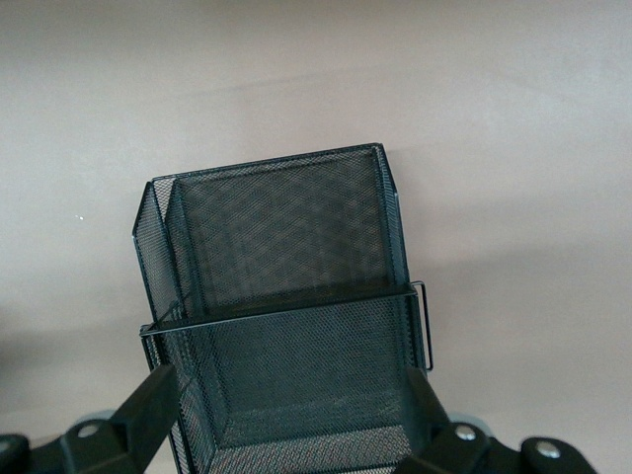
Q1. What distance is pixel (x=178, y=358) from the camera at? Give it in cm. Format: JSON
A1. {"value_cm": 39.0}

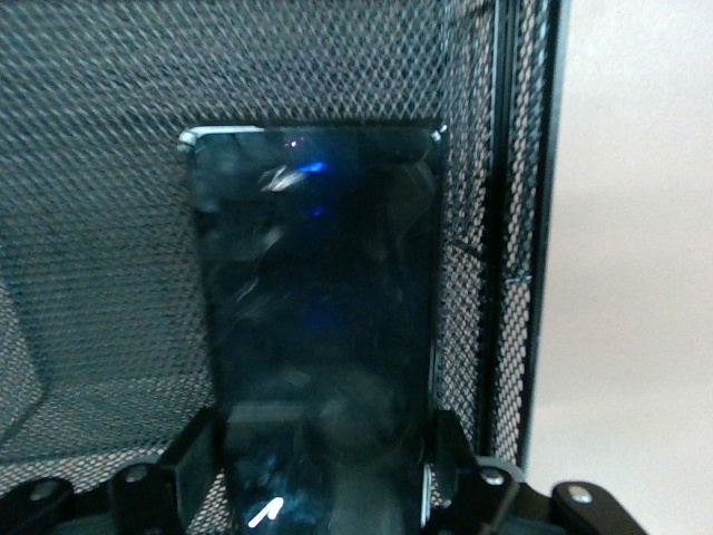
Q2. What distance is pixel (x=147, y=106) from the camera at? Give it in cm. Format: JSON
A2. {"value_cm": 22.8}

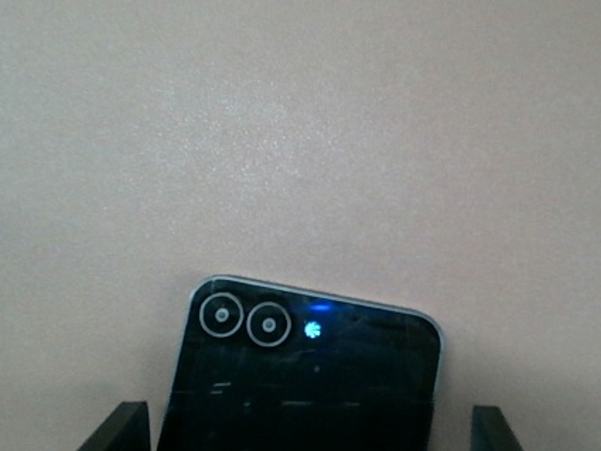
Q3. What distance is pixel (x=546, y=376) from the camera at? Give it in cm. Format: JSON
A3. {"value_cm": 16.0}

